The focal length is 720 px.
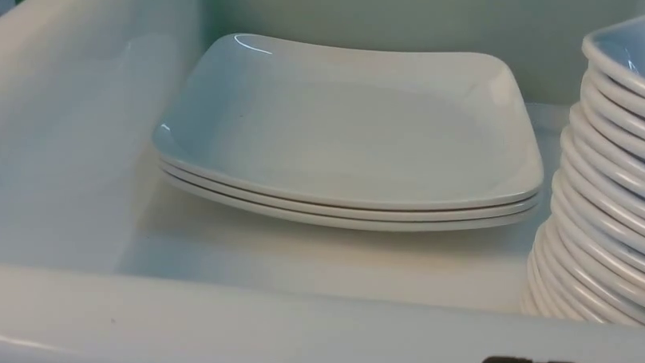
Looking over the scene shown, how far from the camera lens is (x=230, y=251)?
39.0cm

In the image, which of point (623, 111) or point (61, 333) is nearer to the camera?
point (61, 333)

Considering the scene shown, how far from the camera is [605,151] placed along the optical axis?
258 mm

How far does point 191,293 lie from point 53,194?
166mm

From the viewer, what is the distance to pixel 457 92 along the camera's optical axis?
0.543 meters

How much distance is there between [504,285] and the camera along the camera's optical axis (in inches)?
15.24

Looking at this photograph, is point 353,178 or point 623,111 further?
point 353,178

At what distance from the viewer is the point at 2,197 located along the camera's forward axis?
258mm

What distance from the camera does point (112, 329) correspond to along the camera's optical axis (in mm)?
147

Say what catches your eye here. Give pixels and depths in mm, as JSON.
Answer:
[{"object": "deep white tub", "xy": [72, 321], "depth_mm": 149}]

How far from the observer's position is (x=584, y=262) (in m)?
0.271

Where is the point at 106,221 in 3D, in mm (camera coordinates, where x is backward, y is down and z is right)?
(-359, 20, -110)

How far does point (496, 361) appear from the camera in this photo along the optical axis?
0.112 meters

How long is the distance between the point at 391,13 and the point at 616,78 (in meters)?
0.345

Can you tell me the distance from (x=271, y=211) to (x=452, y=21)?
10.84 inches

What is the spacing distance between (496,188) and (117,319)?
32.0 cm

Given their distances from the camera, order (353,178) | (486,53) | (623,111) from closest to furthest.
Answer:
(623,111)
(353,178)
(486,53)

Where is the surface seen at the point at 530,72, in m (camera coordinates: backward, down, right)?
(-0.593, -0.086, 0.164)
